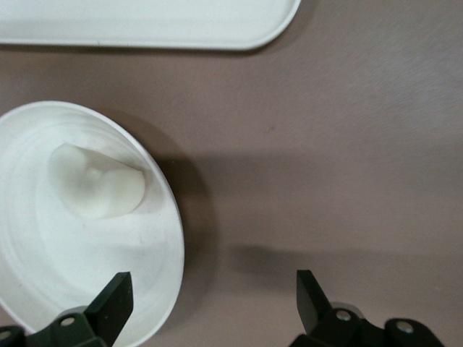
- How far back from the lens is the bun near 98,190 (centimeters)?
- 19.1 centimeters
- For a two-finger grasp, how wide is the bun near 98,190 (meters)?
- 0.045 meters
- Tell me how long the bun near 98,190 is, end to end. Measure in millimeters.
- 70 millimeters
